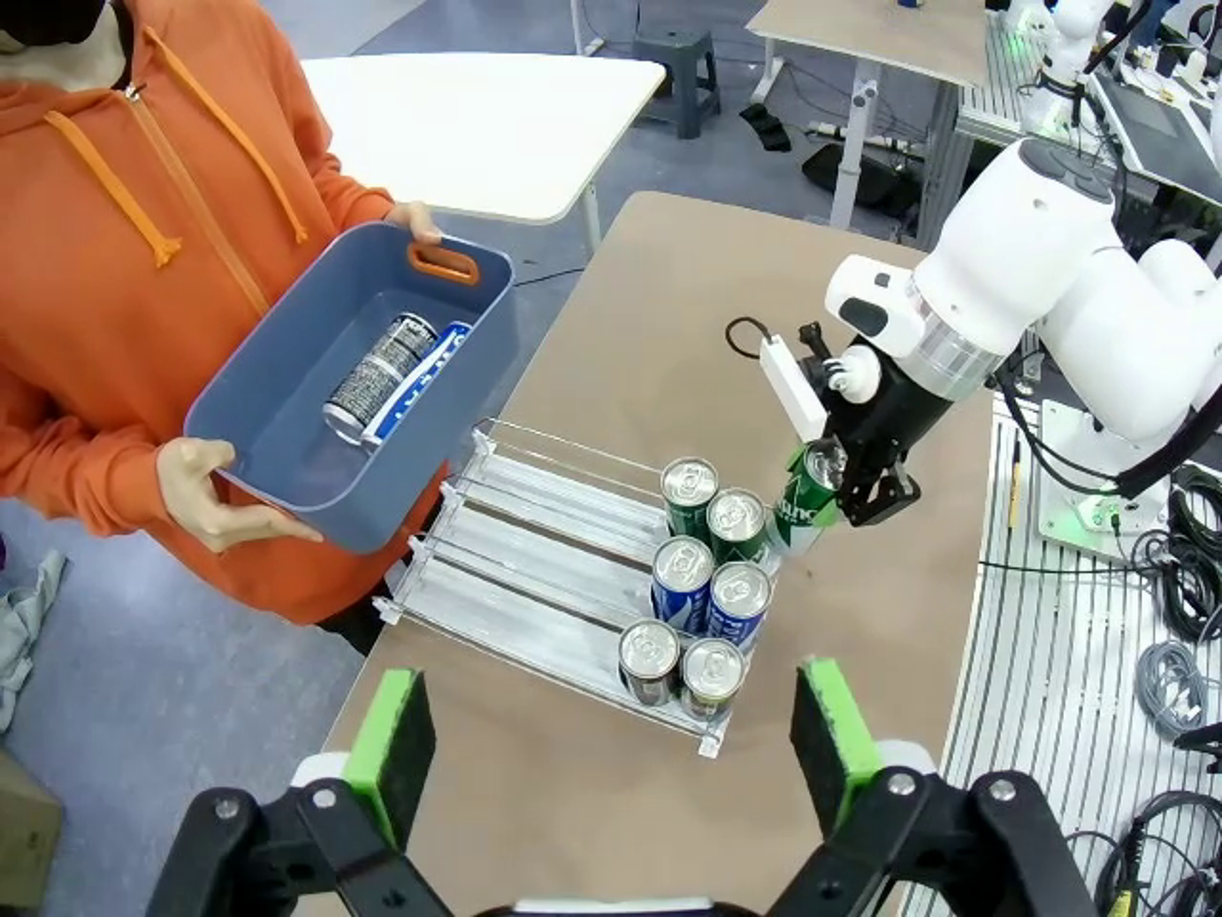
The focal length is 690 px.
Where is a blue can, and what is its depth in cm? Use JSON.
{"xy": [684, 558], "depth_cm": 57.2}
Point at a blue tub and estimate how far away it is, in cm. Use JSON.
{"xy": [312, 354], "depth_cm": 62.0}
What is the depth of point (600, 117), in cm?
122.1
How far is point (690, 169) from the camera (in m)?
2.57
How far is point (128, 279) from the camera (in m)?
0.44
